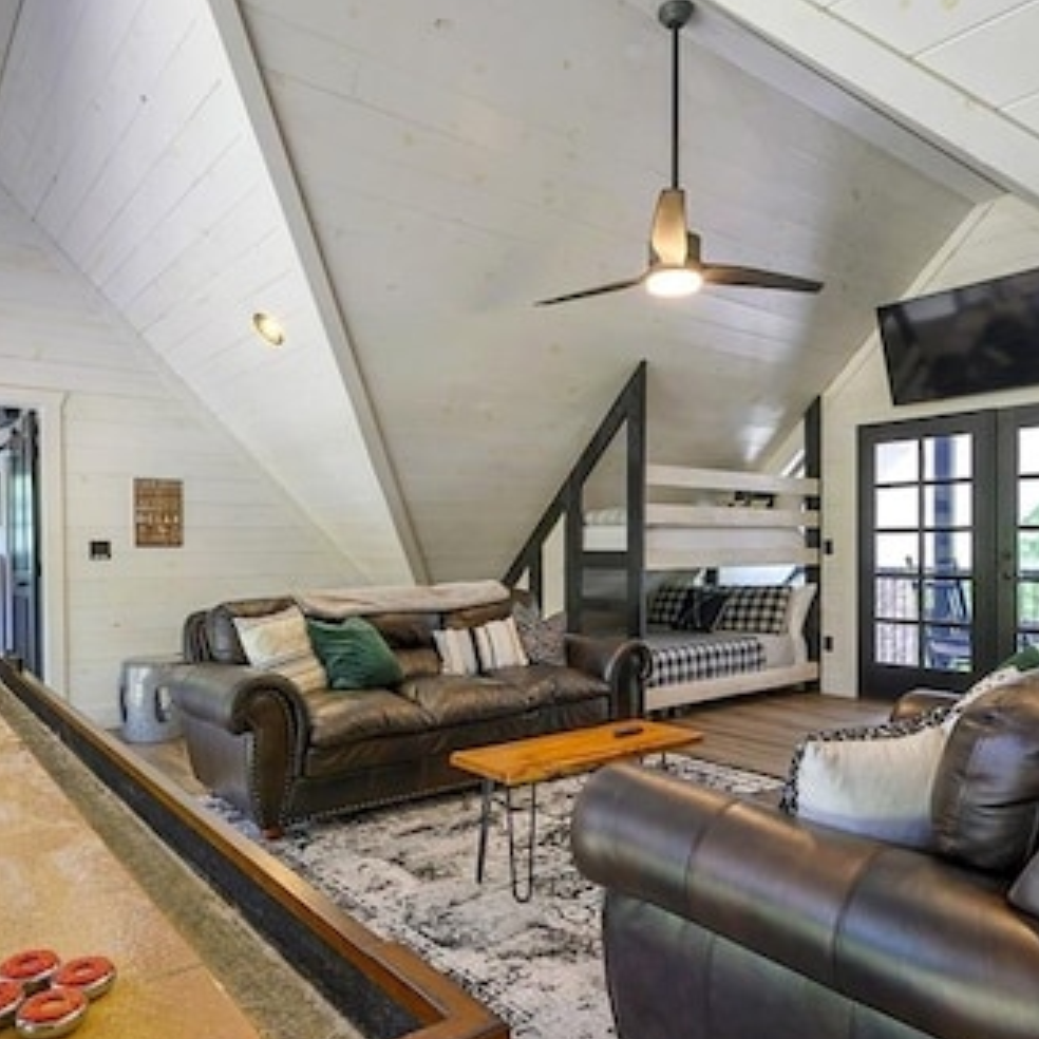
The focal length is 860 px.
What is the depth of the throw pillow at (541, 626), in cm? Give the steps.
Opposite edges: (531, 593), (531, 665)
Actual size: about 37.6 cm
Apparent size = 665 - 593 = 72 px
Distance from the camera = focal length * actual size / apparent size = 860 * 37.6 / 72 = 449.1 cm
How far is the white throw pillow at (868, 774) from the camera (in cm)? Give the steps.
Opposite edges: (786, 783), (936, 783)
Actual size: about 26.4 cm
Apparent size = 936 - 786 = 150 px
Distance from the camera = focal length * actual size / apparent size = 860 * 26.4 / 150 = 151.4 cm
